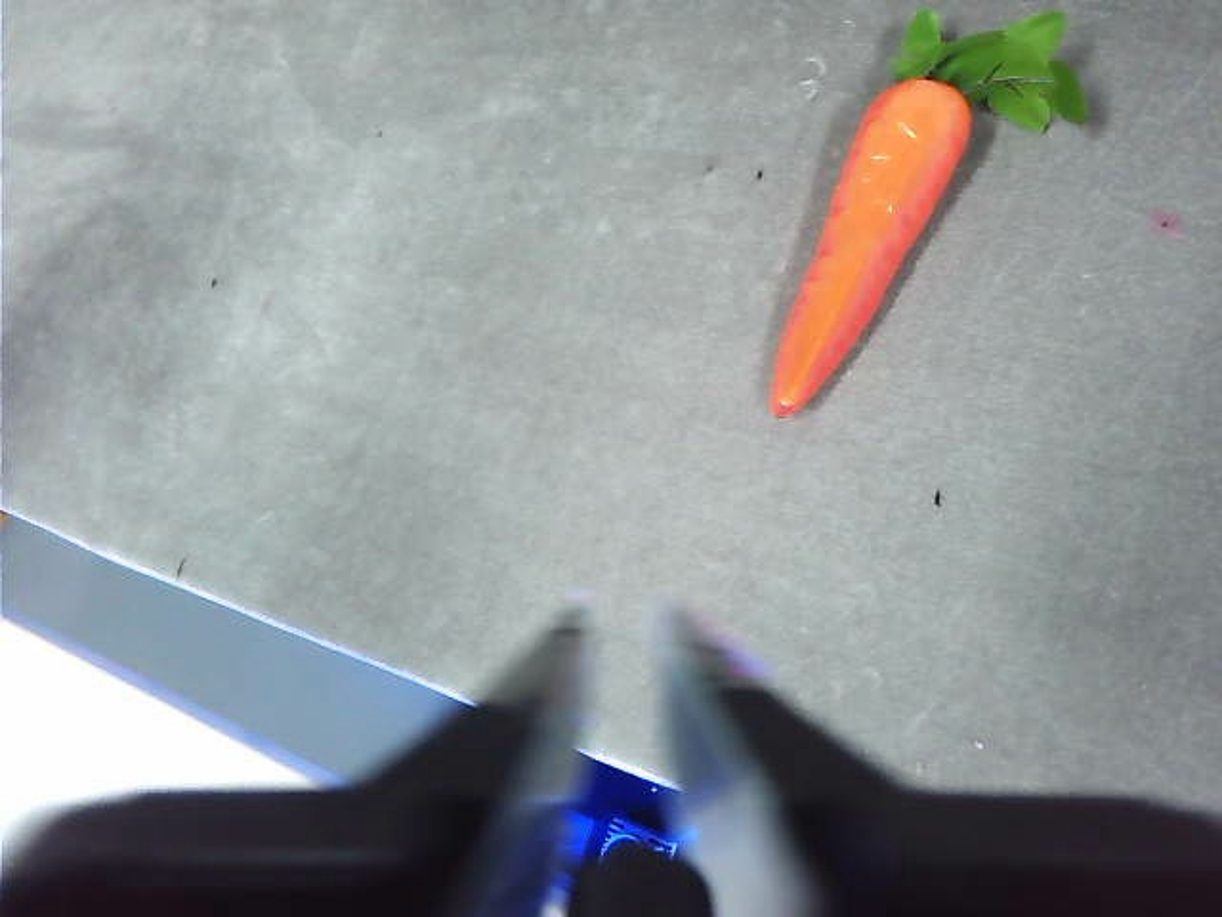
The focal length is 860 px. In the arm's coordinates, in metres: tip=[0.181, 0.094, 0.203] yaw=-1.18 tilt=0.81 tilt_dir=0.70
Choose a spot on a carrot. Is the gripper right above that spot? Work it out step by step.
Carrot: at (913, 132)
Where the gripper would land: (783, 729)
Offset right in the picture ≈ 0.066 m
Offset up in the picture ≈ 0.213 m
Picture right, in the arm's axes = (cos(yaw), sin(yaw)) = (cos(-1.18), sin(-1.18)) = (0.381, -0.925)
Picture up, in the arm's axes = (-sin(yaw), cos(yaw)) = (0.925, 0.381)
Move = offset right · picture right + offset up · picture up = 0.066 · (0.381, -0.925) + 0.213 · (0.925, 0.381) = (0.222, 0.020) m
New position = tip + move = (0.181, 0.094) + (0.222, 0.020) = (0.403, 0.114) m
Distance to move = √(0.222² + 0.020²) = 0.223 m
Lined up (within 0.02 m)? 0.223 ≥ 0.02, so no
